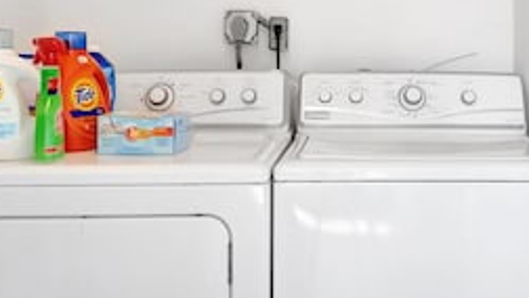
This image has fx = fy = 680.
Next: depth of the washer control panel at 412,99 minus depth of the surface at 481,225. 0.58 meters.
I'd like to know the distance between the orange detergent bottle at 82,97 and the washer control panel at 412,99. 0.89 meters.
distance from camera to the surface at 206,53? 2.21 meters.
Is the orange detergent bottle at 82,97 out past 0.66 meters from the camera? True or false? True.
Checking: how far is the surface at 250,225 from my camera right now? 1.38 meters.
